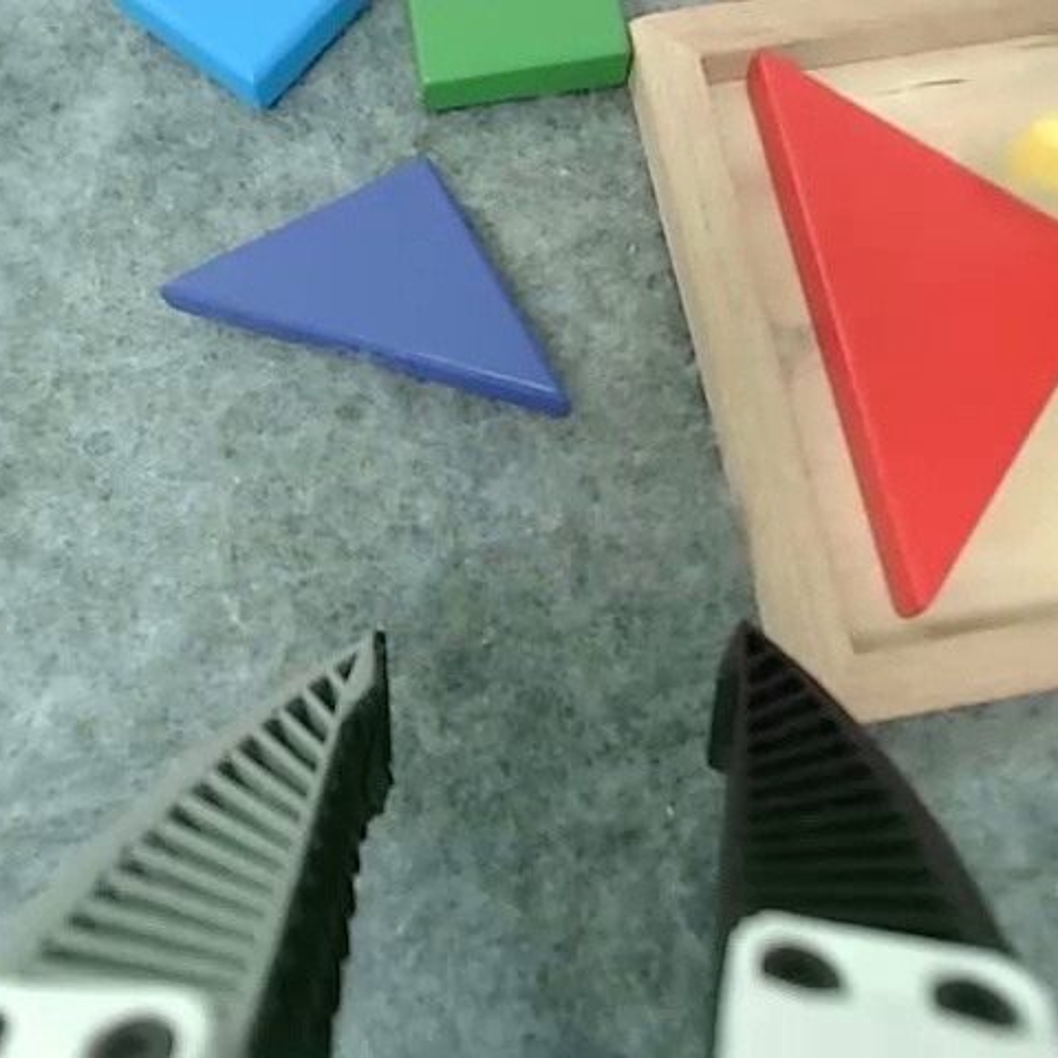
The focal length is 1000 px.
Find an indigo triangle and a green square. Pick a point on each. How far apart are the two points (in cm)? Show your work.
Indigo triangle: at (380, 289), depth ≈ 12.8 cm
Green square: at (512, 45), depth ≈ 13.8 cm
Difference in the image plane ≈ 4.0 cm
Depth difference = 13.8 - 12.8 = 1.0 cm
Distance = sqrt(difference in the image plane^2 + depth difference^2) = sqrt(4.0^2 + 1.0^2) = 4.1 cm
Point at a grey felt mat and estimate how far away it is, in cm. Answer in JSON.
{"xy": [62, 574], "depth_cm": 12.3}
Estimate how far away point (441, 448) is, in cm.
12.7
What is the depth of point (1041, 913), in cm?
11.3
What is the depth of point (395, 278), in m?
0.128
